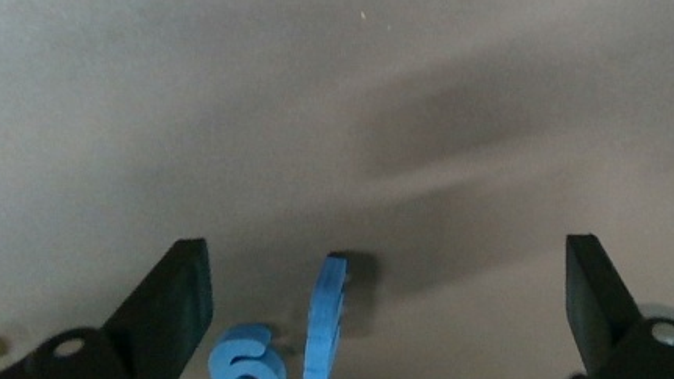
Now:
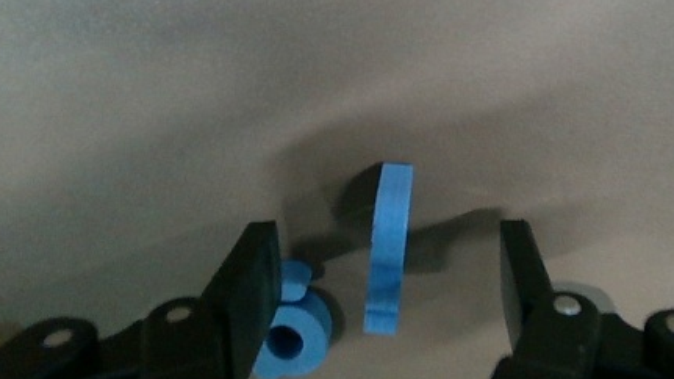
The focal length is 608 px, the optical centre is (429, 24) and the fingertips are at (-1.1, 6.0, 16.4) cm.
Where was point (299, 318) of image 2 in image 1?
[260, 371]
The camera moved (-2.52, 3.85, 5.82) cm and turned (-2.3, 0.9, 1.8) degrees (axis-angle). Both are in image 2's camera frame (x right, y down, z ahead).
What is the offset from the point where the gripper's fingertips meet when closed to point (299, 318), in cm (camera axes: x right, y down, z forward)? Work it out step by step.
In image 1: (260, 371)
Lens distortion: small
Corrected for the turn = (260, 371) rotated by (2.3, -0.9, -1.8) degrees = (264, 346)
Parallax in x = 264 − 299 = -35 px
Pixels from centre = 264 − 429 = -165 px
Depth = (focal length × move right − pixels from centre × move ahead) / parallax = (608 × (-2.52) − (-165) × 5.82) / (-35) = (-1532.16 − (-960.3)) / (-35) = -571.86 / (-35) = 16.3 cm
Right of the camera = (x − centre x) × depth / focal length = (299 − 429) × 16.3 / 608 = -3.5 cm
Down from the camera = (y − centre y) × depth / focal length = (318 − 24) × 16.3 / 608 = 7.9 cm
Offset = (right, down, depth) − fingertips = (-3.5, 7.9, 16.3) − (-1.1, 6.0, 16.4) = (-2.4, 1.9, -0.1) cm
Is that point where the fingertips would close? no
